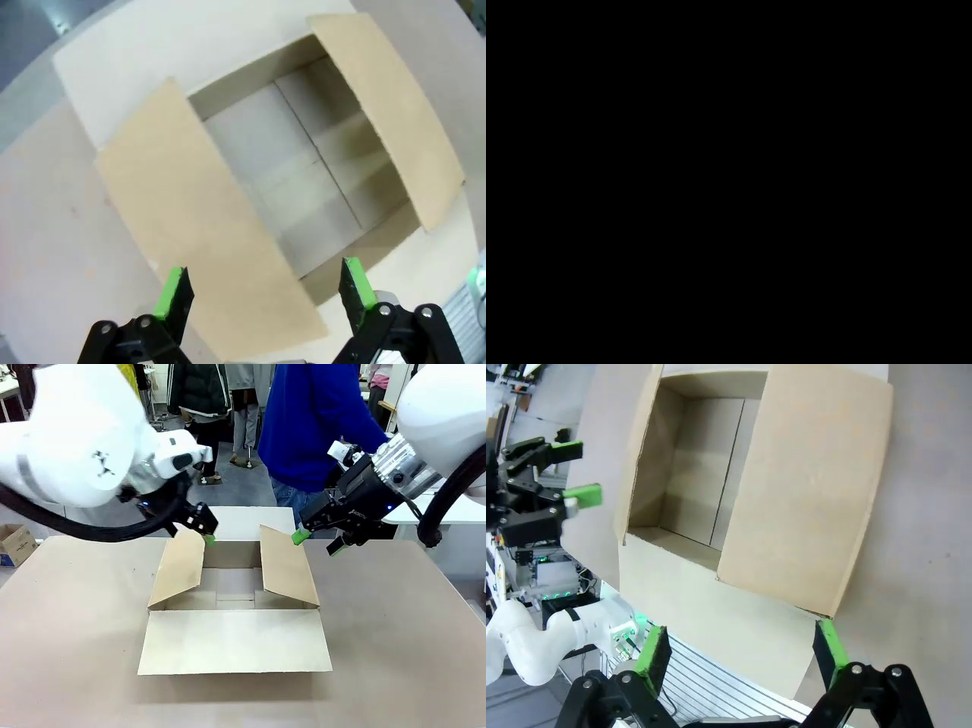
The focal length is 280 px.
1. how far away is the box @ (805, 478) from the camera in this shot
The range from the camera to the box @ (805, 478) is 23.2 centimetres.
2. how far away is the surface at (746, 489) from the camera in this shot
The range from the camera to the surface at (746, 489) is 24.8 centimetres.
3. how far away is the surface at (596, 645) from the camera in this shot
The range from the camera to the surface at (596, 645) is 70.5 centimetres.
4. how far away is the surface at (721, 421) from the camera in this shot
The range from the camera to the surface at (721, 421) is 41.4 centimetres.
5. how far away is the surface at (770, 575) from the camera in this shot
The range from the camera to the surface at (770, 575) is 25.7 centimetres.
